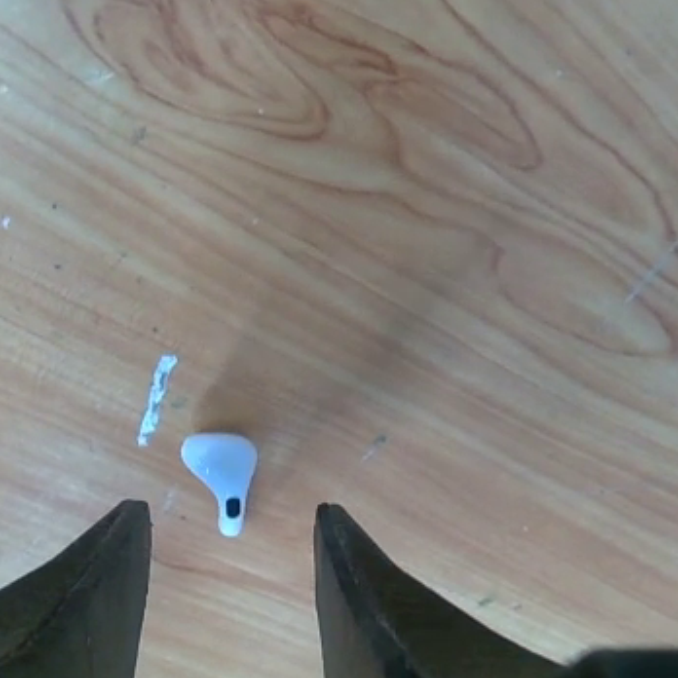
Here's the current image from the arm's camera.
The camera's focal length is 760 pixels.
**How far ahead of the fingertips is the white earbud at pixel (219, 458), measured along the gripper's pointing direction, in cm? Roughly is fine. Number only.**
2

